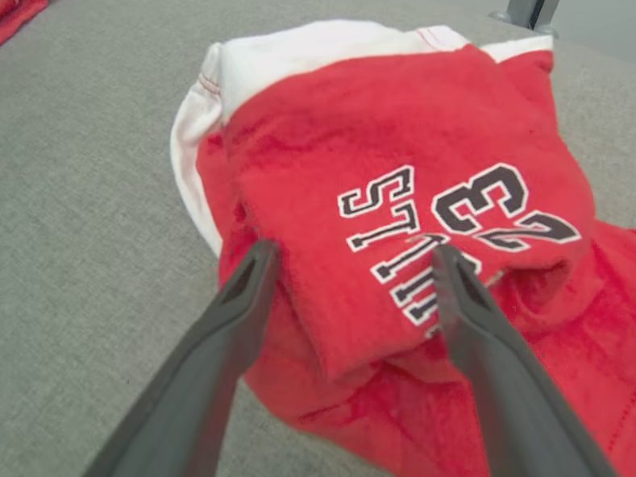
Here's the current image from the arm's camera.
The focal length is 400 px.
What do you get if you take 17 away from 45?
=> Taking 17 away from 45 leaves 28.
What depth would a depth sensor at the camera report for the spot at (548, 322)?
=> Approx. 0.112 metres
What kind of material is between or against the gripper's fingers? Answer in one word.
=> Fabric
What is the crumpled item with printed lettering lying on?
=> It is lying on a grey surface.
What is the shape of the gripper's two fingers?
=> Long and tapered
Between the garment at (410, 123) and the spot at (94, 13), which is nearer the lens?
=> The garment at (410, 123)
